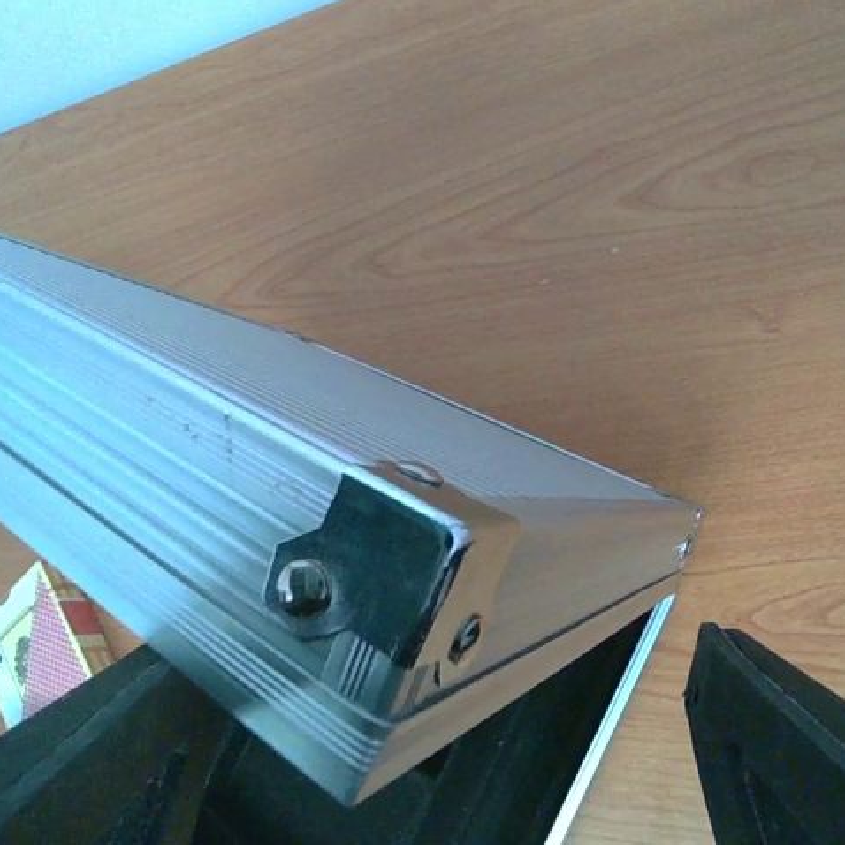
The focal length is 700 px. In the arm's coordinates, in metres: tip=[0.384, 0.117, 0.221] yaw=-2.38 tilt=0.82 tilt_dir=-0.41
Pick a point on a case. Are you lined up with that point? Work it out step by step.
Case: at (232, 474)
Going straight down, the gripper lands at: (452, 665)
Gap right in the picture ≈ -0.015 m
Gap up in the picture ≈ 0.022 m
Picture right, in the arm's axes = (cos(yaw), sin(yaw)) = (cos(-2.38), sin(-2.38)) = (-0.724, -0.690)
Picture up, in the arm's axes = (-sin(yaw), cos(yaw)) = (0.690, -0.724)
Move = gap right × picture right + gap up × picture up = -0.015 × (-0.724, -0.690) + 0.022 × (0.690, -0.724) = (0.026, -0.006) m
Goal = tip + move = (0.384, 0.117) + (0.026, -0.006) = (0.410, 0.111) m
Length of the move = √(0.026² + (-0.006)²) = 0.027 m
Lined up (within 0.02 m)? 0.027 ≥ 0.02, so no
